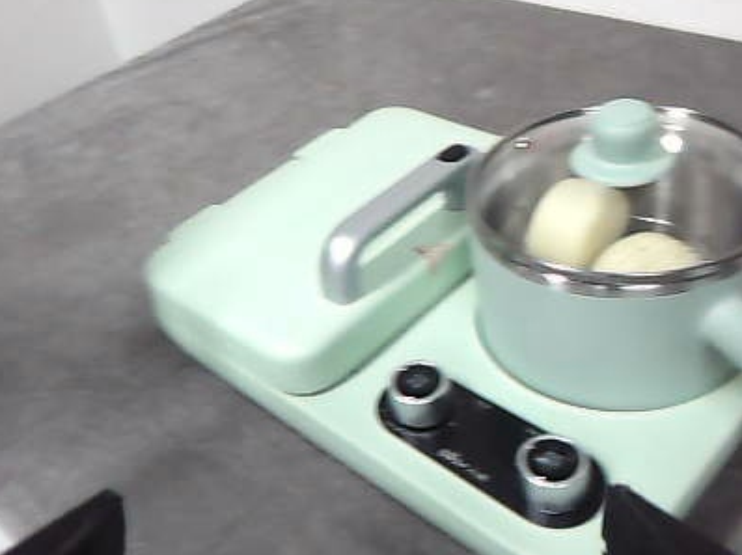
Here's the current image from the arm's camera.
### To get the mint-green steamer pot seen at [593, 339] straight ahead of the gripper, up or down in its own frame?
down

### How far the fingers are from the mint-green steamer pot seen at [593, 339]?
30.9 centimetres

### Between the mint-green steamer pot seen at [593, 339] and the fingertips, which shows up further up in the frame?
the mint-green steamer pot seen at [593, 339]

